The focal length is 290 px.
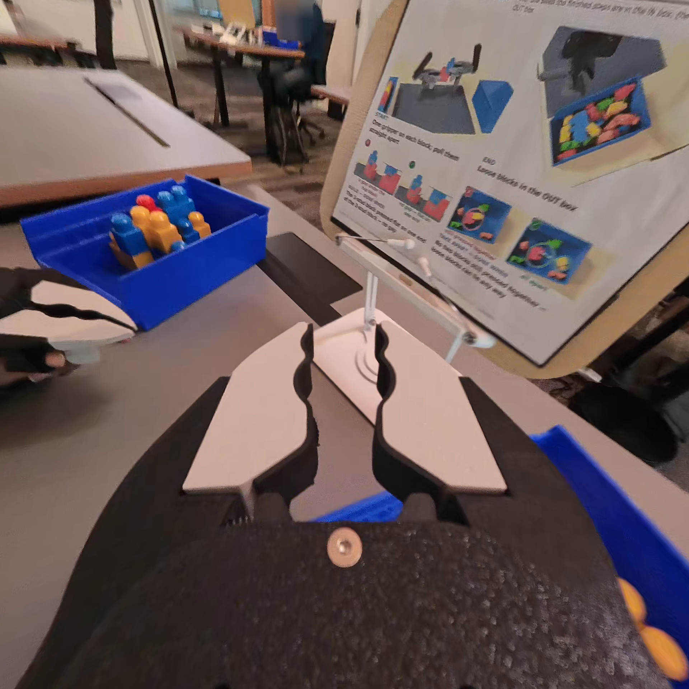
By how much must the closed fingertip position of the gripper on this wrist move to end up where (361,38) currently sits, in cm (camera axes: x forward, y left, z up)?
(380.7, -22.8, 417.3)

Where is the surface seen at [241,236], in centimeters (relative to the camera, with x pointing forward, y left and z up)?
(49.6, 17.7, 18.5)

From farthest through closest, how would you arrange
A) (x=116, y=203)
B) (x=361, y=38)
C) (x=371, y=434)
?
(x=361, y=38), (x=116, y=203), (x=371, y=434)

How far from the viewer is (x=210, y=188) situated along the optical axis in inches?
22.02

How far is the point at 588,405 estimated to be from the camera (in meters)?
1.291

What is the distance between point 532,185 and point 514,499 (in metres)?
0.247

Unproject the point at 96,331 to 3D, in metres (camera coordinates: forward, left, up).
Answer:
(0.250, 0.214, 0.012)

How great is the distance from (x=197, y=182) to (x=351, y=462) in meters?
0.592

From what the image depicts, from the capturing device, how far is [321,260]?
616mm

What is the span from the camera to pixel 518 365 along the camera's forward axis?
25.0 centimetres

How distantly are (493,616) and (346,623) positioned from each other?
0.021 meters

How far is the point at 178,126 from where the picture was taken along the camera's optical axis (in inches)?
35.67

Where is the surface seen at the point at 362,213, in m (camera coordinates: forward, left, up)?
(0.333, -0.020, 0.150)

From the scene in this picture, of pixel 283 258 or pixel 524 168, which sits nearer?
pixel 524 168

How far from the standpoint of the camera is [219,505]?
60mm

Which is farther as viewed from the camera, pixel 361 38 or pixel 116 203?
pixel 361 38

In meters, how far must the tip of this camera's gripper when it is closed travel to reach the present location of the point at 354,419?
0.254

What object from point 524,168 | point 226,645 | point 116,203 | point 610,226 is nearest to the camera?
point 226,645

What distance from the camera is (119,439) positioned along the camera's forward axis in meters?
0.323

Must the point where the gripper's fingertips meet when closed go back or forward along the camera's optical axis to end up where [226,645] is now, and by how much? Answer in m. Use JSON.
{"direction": "back", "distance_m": 0.104}

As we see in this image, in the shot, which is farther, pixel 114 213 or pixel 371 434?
pixel 114 213

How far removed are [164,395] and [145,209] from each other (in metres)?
0.319

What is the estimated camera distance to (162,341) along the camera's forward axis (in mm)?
421

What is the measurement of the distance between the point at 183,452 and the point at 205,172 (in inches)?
34.00

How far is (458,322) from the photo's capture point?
26.4cm

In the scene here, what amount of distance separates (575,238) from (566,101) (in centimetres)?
9.4

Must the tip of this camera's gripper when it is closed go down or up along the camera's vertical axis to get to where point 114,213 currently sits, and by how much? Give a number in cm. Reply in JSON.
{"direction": "up", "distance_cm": 21.5}
